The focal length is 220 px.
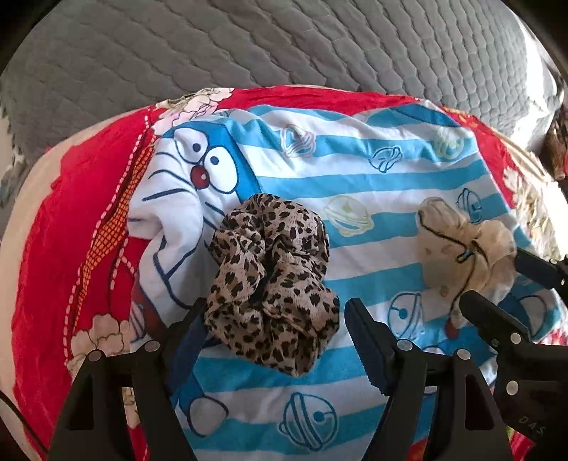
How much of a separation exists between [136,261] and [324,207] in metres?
0.151

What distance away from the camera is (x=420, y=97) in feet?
1.087

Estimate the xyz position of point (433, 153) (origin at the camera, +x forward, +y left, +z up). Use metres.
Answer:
(0.162, -0.147, 0.087)

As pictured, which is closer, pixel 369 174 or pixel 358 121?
pixel 358 121

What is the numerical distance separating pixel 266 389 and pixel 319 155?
17.6 cm

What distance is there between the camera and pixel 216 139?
0.145 metres

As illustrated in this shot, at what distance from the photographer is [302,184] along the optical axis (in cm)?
17.8

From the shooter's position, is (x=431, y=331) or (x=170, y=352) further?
(x=431, y=331)

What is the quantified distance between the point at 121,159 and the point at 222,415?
0.244 meters

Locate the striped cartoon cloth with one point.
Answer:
(373, 177)

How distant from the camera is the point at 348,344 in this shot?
125mm

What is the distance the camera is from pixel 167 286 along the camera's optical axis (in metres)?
0.098

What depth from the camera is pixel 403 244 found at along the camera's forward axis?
0.151m

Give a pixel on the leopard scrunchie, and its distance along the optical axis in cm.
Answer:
[273, 280], 11.4 cm

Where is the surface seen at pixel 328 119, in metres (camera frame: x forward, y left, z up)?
(0.162, -0.040, 0.105)

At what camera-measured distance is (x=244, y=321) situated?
4.06 inches

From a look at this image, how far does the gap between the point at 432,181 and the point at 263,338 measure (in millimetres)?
210

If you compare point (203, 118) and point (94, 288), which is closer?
point (94, 288)

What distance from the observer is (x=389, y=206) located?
6.61 inches
